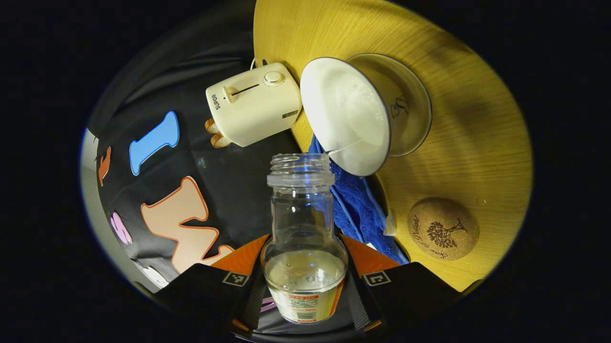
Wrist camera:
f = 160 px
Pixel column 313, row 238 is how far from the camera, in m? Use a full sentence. Seen from the camera, pixel column 313, row 238 lies at a depth of 0.086 m.
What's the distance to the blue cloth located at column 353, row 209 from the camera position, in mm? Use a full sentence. Along the camera's viewing axis, the blue cloth located at column 353, row 209 is 225 mm out.
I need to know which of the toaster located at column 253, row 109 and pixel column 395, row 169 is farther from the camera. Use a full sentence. From the camera's viewpoint, the farther of the toaster located at column 253, row 109 and pixel column 395, row 169 is the toaster located at column 253, row 109.
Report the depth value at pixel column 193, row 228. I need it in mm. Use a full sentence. The distance between the lens and pixel column 193, row 228 is 328 mm.
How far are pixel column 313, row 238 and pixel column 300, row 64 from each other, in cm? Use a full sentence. Measured in 3D, the distance from pixel column 313, row 238 to pixel column 300, row 64 is 25.5 cm.
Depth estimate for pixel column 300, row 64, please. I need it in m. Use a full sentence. From the lens, pixel column 300, row 64 is about 0.177 m away.
